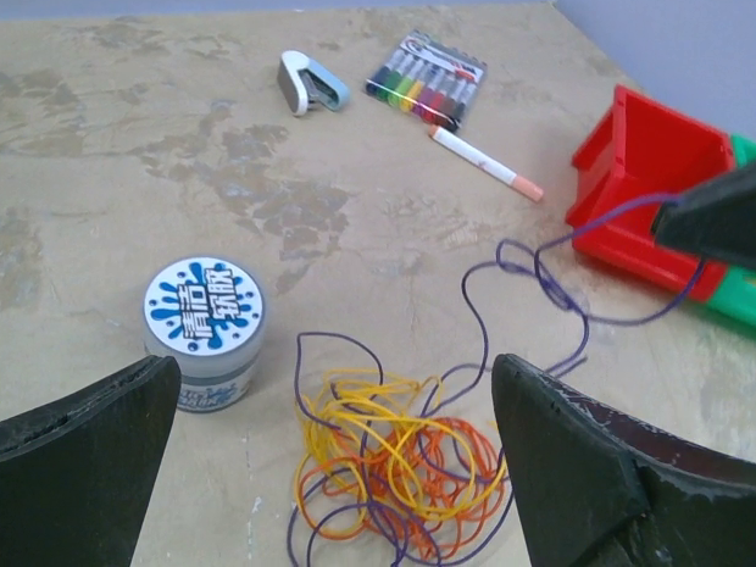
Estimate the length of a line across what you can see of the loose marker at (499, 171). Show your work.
Physical size ≈ 12.1 cm
Edges: (431, 130), (541, 197)
Size in the image = √((541 − 431)² + (197 − 130)²) = 129 px
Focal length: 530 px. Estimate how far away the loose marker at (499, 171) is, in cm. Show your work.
Distance from the camera = focal length × physical size ÷ size in the image = 530 × 12.1 ÷ 129 = 49.7 cm
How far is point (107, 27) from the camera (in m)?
0.479
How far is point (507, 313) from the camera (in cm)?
40.5
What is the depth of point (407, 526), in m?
0.293
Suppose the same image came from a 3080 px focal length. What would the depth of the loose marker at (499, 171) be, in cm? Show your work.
Distance from the camera = focal length × physical size ÷ size in the image = 3080 × 12.1 ÷ 129 = 288.9 cm
